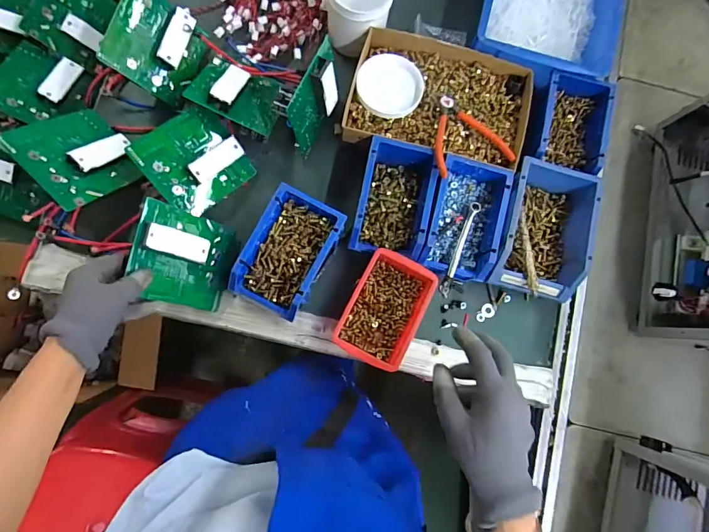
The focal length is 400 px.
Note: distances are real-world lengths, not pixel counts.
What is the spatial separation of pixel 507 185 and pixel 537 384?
0.30m

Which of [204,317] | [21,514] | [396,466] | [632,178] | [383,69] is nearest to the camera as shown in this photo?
[21,514]

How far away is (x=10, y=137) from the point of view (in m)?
0.49

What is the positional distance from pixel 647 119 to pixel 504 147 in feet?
1.00

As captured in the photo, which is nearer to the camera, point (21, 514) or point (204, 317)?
point (21, 514)

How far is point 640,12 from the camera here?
740mm

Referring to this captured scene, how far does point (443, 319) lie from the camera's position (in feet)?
1.95

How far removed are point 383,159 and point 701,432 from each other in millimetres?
655

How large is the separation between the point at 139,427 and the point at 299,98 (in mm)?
754

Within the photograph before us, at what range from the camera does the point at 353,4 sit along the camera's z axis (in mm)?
581

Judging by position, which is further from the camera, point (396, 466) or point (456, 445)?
point (396, 466)

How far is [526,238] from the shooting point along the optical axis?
57.1 cm

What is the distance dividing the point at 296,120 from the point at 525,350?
46.4 cm

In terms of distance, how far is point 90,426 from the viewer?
79.1 cm

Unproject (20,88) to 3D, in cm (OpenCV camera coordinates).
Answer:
(-49.8, -26.5, 59.0)

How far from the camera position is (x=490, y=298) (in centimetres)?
60.4

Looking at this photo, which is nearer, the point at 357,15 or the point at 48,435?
the point at 48,435

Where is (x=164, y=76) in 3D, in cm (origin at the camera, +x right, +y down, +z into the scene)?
(-28.1, -28.1, 58.7)

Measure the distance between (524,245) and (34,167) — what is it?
2.154 feet

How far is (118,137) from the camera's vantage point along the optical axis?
22.19 inches

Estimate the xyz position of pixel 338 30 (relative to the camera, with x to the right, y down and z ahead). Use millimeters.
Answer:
(-25, -362, 609)

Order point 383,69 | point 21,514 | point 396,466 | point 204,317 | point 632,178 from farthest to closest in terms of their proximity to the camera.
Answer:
point 632,178, point 383,69, point 204,317, point 396,466, point 21,514

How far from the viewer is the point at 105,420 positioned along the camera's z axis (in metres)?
0.81
